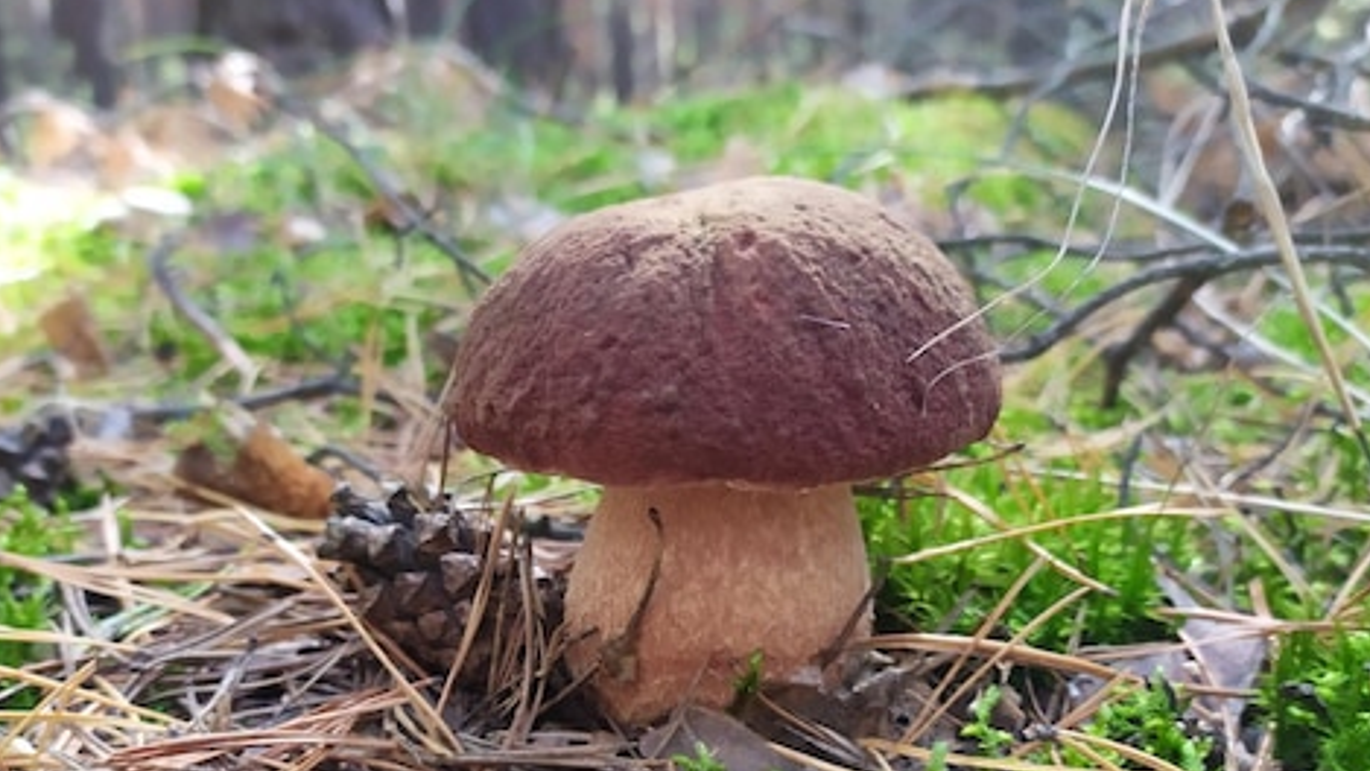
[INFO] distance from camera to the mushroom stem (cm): 33.0
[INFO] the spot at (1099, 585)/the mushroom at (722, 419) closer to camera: mushroom at (722, 419)
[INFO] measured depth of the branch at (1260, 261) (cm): 37.6
